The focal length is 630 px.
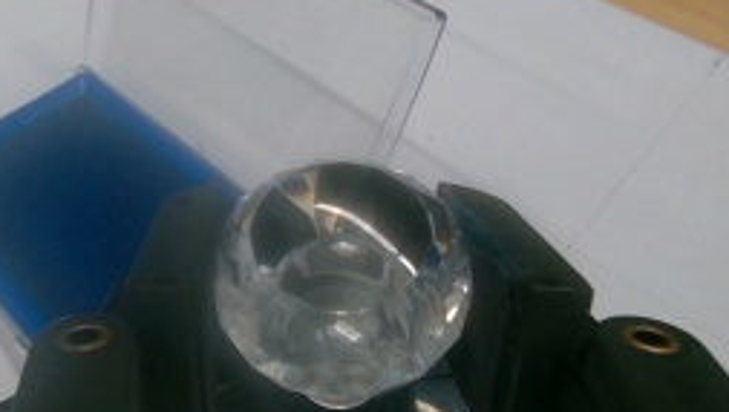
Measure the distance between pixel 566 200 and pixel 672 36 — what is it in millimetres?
131

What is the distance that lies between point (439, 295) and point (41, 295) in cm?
14.9

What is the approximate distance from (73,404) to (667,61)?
31.7 centimetres

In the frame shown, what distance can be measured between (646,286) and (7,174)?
0.749 feet

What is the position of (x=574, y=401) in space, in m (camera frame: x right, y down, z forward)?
(0.024, 0.023, 0.076)

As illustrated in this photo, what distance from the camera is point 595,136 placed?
10.81 inches

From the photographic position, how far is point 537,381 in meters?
0.079

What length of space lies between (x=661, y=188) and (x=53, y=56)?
0.265 metres

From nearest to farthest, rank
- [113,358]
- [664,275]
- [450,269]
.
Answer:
[113,358], [450,269], [664,275]

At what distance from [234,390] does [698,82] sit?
282mm

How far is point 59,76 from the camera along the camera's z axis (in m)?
0.266

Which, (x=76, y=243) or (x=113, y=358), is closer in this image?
(x=113, y=358)

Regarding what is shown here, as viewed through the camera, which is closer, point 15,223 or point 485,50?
point 15,223

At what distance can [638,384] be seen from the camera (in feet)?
0.212

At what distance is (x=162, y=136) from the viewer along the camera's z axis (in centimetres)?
22.8

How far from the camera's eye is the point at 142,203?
209 mm

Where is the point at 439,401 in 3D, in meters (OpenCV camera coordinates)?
(0.011, 0.030, 0.097)

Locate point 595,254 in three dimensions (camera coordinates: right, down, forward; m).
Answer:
(0.081, 0.018, 0.235)

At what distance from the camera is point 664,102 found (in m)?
0.293

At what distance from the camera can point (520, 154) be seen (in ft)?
0.865

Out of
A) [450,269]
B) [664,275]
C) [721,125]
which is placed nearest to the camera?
[450,269]

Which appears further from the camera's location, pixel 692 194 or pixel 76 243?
pixel 692 194

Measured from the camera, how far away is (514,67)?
0.299m
